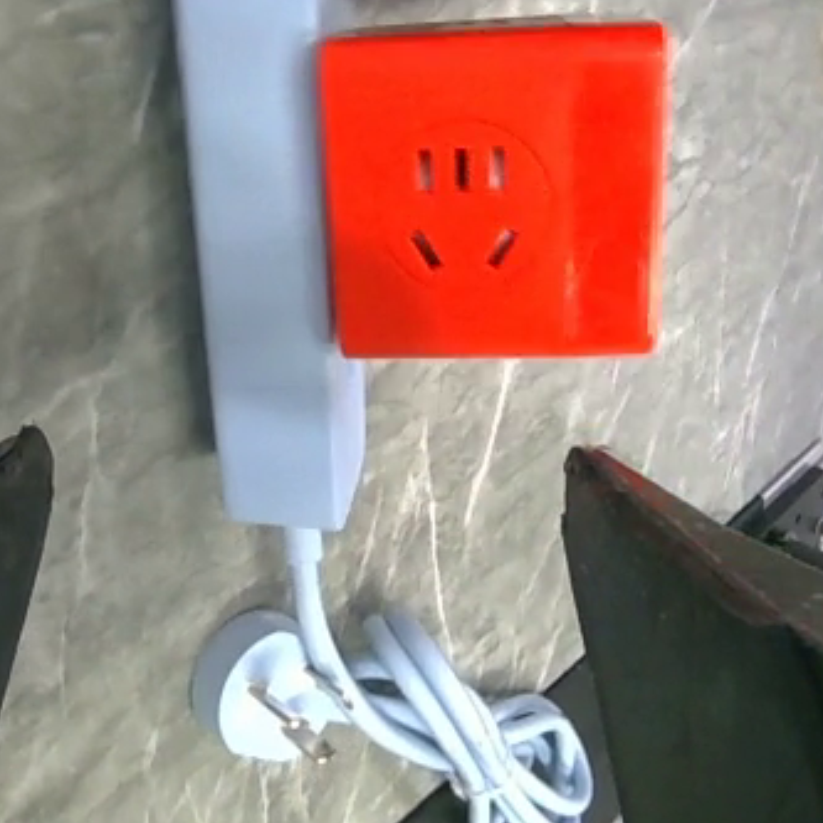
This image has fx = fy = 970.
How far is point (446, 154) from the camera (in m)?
0.167
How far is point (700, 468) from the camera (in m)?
0.466
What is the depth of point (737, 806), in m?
0.084
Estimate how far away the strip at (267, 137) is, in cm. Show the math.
True size ≈ 2.5 cm
Edge pixels: (188, 146), (314, 133)
Size in pixels = √((314 - 188)² + (146 - 133)²) = 127 px
Depth = focal length × true size / size in pixels = 970 × 2.5 / 127 = 19.1 cm
